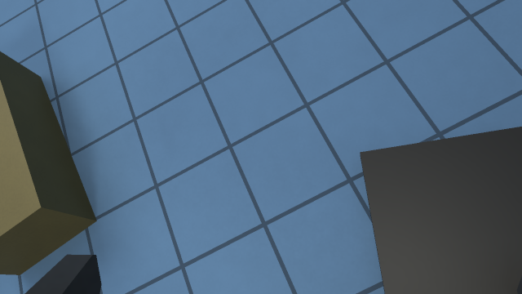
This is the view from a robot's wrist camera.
At what distance from the camera does the spot at pixel (429,169) appear? Answer in meters.
=> 0.123 m.
From this vantage point, how far off is the spot at pixel (407,147)? Answer in meters.
=> 0.127 m.
How distant is the block near (34,174) from the spot at pixel (367,222)? Answer in meters.
=> 0.119 m.
What's the camera's distance to the block near (34,174)? Answer in meters.
=> 0.139 m.
